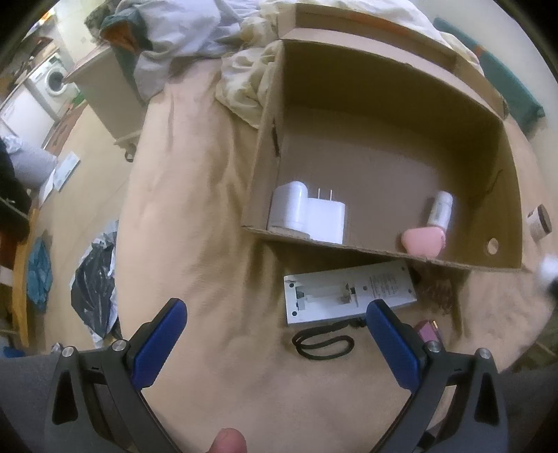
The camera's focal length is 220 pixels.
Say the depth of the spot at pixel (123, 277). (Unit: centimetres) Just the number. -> 20.1
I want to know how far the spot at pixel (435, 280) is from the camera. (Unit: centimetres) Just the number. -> 19.4
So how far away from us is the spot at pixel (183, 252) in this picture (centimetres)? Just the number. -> 20.7
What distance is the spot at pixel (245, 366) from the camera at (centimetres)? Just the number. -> 17.1
